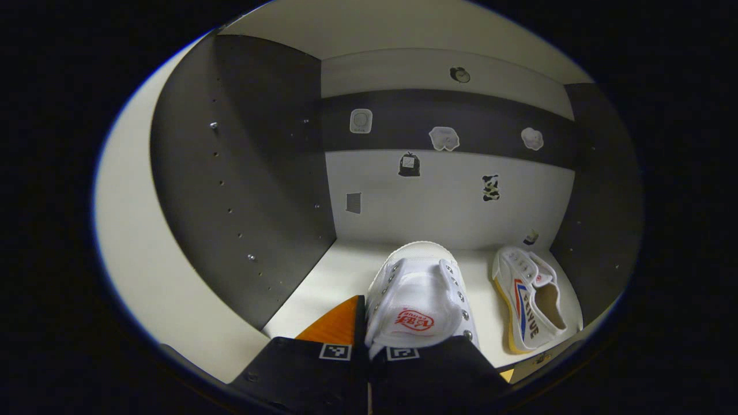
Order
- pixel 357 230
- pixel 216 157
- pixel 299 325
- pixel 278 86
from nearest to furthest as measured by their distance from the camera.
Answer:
pixel 216 157 → pixel 278 86 → pixel 299 325 → pixel 357 230

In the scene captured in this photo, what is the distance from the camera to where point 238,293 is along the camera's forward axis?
138mm

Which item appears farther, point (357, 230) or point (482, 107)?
point (357, 230)

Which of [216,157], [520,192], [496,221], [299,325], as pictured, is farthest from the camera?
[496,221]

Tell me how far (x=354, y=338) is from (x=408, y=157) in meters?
0.28

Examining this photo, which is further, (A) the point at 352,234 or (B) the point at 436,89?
(A) the point at 352,234

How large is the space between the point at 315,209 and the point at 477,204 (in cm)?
28.1

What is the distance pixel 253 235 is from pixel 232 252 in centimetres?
3.6

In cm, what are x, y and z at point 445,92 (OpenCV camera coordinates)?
(11.5, -19.8, 20.8)

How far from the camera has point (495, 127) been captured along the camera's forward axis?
210 millimetres

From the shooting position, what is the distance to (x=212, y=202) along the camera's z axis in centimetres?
11.5

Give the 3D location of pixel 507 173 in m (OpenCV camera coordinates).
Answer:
(0.230, -0.067, 0.239)

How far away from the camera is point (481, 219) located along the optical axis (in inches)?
11.54

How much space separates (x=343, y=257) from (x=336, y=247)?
0.04 metres

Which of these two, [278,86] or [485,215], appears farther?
[485,215]

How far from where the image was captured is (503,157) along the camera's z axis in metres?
0.23

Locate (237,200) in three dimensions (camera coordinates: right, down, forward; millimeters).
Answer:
(-126, -8, 144)

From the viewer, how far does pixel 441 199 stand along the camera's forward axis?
0.30 meters

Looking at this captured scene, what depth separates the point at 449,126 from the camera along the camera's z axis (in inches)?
9.27

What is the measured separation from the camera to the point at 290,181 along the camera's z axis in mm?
228

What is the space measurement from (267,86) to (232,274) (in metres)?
0.23

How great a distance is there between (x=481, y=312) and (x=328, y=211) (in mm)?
332

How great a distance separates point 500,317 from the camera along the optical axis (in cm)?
16.7
